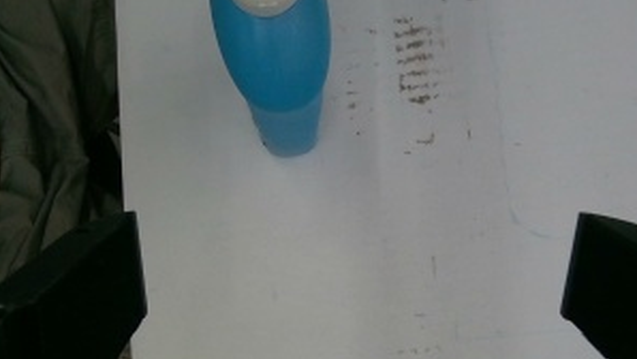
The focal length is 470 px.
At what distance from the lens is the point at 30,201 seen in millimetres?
460

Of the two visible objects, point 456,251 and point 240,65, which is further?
point 456,251

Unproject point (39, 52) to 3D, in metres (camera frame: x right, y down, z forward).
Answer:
(-0.277, -0.126, 0.460)

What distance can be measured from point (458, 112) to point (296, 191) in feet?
0.471

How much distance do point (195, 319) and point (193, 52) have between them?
211 millimetres

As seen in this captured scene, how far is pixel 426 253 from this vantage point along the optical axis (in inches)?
14.24

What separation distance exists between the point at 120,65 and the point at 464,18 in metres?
0.280

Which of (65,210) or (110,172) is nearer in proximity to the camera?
(65,210)

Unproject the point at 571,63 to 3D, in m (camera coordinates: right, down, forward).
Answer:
(0.204, -0.093, 0.381)

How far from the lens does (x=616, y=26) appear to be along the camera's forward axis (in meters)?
0.386

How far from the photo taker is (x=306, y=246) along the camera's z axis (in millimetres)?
360

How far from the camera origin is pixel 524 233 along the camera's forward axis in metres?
0.365

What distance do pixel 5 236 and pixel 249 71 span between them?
37.4 centimetres

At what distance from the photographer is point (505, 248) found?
364mm

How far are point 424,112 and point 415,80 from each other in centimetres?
2.7

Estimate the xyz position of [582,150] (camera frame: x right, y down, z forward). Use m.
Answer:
(0.210, -0.023, 0.374)

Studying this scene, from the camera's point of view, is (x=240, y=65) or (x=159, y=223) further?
(x=159, y=223)

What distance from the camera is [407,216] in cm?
36.5

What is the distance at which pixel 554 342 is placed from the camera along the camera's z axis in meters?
0.356

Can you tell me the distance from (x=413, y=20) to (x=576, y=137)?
16.0 cm

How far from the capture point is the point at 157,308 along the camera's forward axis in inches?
13.88

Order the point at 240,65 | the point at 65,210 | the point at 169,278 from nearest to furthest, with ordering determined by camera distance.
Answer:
the point at 240,65
the point at 169,278
the point at 65,210

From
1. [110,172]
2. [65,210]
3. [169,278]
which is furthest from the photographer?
[110,172]
